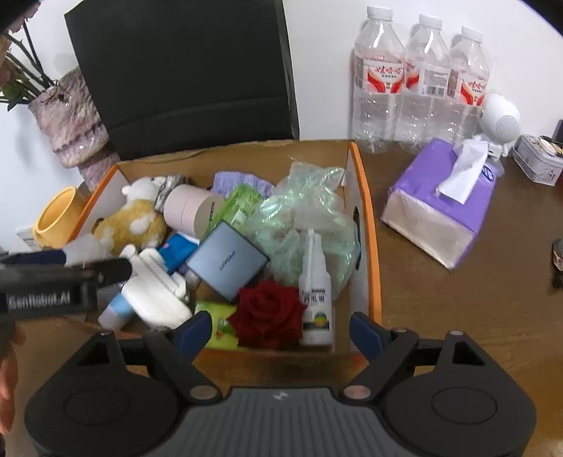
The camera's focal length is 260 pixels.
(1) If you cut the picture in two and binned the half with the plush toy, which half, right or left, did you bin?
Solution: left
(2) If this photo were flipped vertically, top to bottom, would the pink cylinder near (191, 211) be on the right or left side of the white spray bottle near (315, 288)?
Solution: left
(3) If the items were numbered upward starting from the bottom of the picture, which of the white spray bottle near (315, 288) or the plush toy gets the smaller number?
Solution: the white spray bottle
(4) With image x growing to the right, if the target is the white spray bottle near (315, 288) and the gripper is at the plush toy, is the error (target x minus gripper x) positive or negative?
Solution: positive
